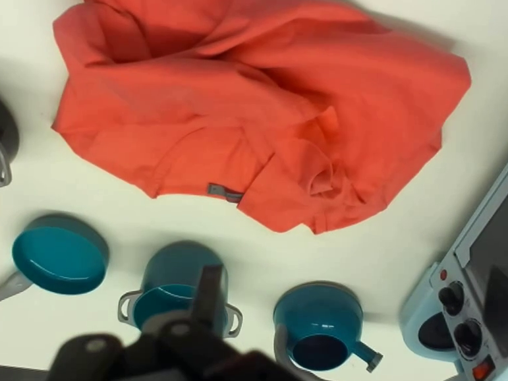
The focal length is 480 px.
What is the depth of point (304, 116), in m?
0.460
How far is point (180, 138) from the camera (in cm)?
52.5
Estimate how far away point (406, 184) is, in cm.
54.6
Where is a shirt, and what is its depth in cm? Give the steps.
Pixel: (256, 95)
Opposite edges: (59, 49), (436, 153)
Apparent span = √((436 − 59)² + (153 − 49)²) = 391 px
True span ≈ 37.9 cm
Distance from the camera = focal length × true span ÷ apparent span = 480 × 37.9 ÷ 391 = 46.5 cm
